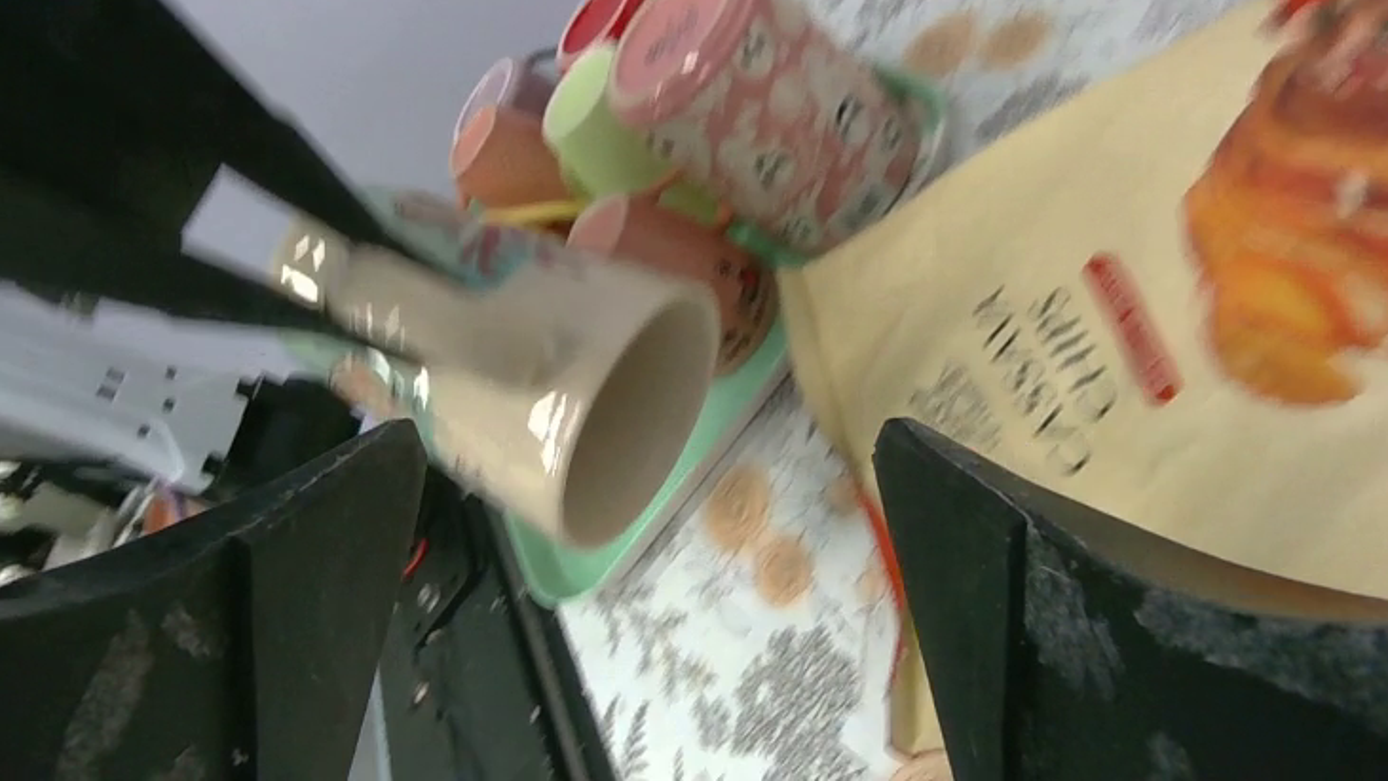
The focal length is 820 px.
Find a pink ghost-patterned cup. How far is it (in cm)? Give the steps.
Position in the image: (749, 97)
Edges: (690, 179), (831, 41)
Apparent size = sqrt((831 - 690)**2 + (179 - 41)**2) = 197 px
True size ~ 7.9 cm
Depth = focal length * true size / apparent size = 820 * 7.9 / 197 = 32.9 cm
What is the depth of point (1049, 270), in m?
0.261
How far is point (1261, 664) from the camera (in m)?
0.055
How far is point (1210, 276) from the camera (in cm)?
22.8
